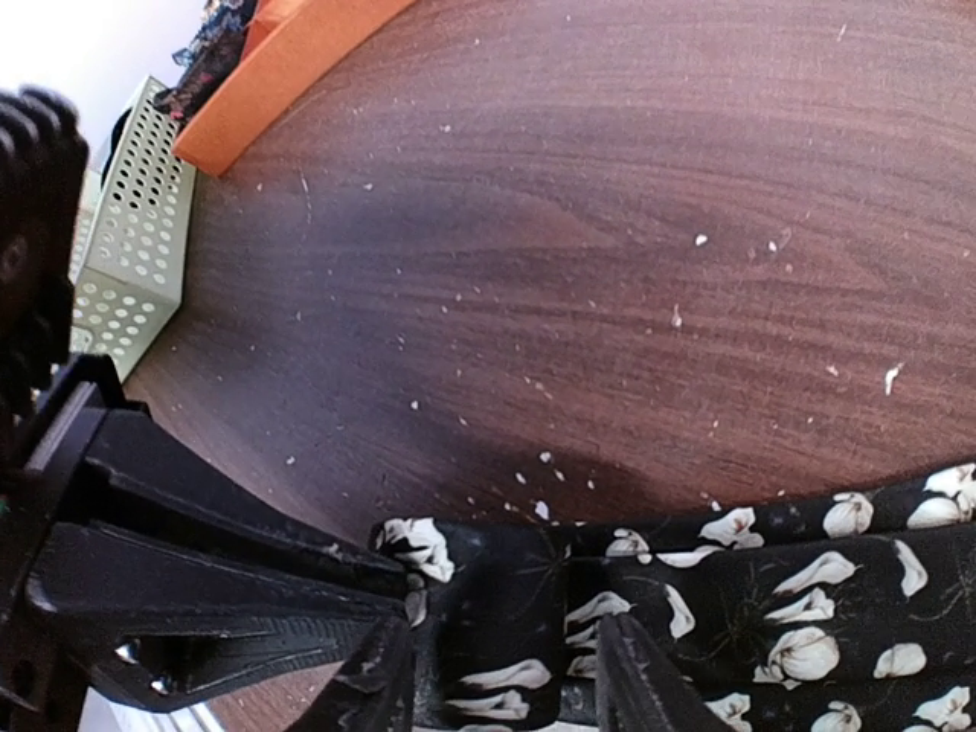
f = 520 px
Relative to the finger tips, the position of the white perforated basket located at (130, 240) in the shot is higher.
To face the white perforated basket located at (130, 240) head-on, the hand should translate 25.6cm left and 5.0cm up.
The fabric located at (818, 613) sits 7.0cm from the gripper's fingertips.
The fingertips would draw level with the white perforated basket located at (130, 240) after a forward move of 24.0cm.
